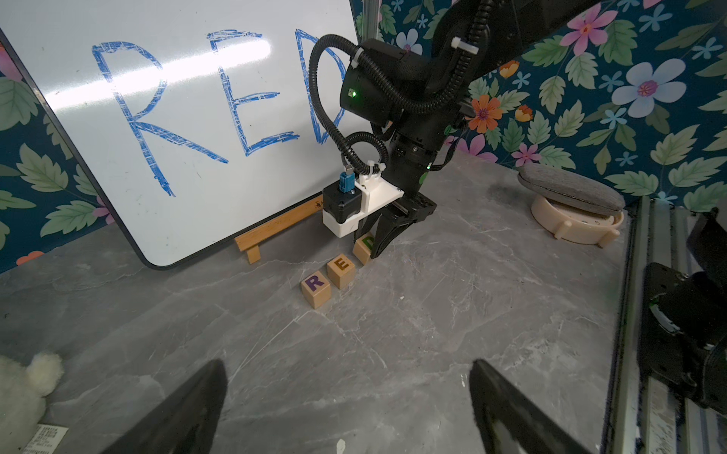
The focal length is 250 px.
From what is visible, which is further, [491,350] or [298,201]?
[298,201]

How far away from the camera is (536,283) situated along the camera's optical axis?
15.33 inches

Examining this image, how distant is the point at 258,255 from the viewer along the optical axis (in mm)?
393

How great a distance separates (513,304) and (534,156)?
0.43m

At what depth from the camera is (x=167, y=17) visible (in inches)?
11.28

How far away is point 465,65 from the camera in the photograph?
0.21 m

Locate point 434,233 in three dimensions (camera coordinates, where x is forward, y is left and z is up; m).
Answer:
(0.458, -0.148, -0.009)

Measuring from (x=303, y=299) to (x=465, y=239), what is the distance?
295 millimetres

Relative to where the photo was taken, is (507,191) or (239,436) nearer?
(239,436)

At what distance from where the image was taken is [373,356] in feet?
1.00

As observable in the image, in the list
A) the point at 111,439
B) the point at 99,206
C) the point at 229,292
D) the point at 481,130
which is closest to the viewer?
the point at 111,439

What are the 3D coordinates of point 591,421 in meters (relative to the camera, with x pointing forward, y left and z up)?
(0.268, -0.254, -0.191)

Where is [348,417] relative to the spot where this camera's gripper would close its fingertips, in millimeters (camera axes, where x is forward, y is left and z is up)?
(167, 4, -133)

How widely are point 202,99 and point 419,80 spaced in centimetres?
26.5

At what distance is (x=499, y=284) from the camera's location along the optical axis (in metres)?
0.39

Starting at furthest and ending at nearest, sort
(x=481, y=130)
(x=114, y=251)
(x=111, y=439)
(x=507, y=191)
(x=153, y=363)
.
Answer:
1. (x=481, y=130)
2. (x=507, y=191)
3. (x=114, y=251)
4. (x=153, y=363)
5. (x=111, y=439)

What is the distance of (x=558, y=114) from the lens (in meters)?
0.56

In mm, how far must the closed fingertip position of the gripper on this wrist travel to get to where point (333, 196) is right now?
186

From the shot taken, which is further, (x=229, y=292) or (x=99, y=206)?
(x=99, y=206)

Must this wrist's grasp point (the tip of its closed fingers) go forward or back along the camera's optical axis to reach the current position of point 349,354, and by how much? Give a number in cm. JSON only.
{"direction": "forward", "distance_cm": 21.1}

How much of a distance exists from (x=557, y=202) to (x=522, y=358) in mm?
308

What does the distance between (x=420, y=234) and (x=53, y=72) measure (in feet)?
1.58

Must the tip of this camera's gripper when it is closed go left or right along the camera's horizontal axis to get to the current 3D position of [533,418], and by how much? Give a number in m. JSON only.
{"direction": "right", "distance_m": 0.047}

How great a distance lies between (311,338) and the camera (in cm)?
31.9

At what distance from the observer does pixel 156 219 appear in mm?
308

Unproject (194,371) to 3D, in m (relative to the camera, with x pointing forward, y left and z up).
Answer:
(0.289, 0.180, -0.152)

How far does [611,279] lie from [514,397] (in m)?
0.49
